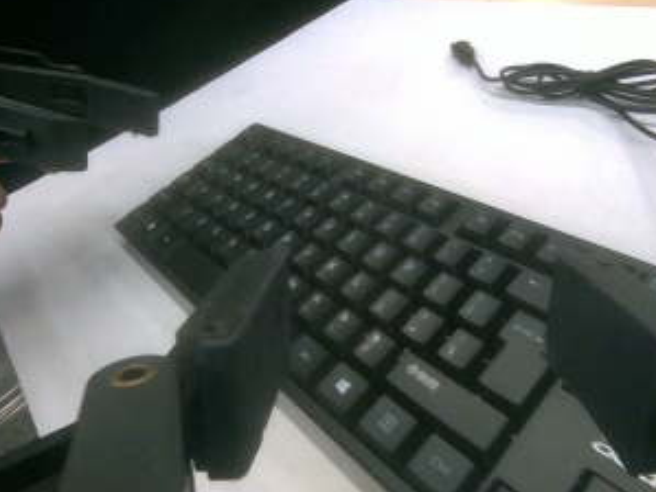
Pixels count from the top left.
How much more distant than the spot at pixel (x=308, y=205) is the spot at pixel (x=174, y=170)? Around 12.0 cm.
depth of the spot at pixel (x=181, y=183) Around 34.0 cm.
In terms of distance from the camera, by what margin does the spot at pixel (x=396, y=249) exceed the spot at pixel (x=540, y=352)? Around 6.3 cm.
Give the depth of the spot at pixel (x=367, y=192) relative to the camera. Around 26.3 cm.
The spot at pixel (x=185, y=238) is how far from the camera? Around 29.2 cm.
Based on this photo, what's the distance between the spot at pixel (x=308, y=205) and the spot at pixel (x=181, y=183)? Around 11.0 cm.
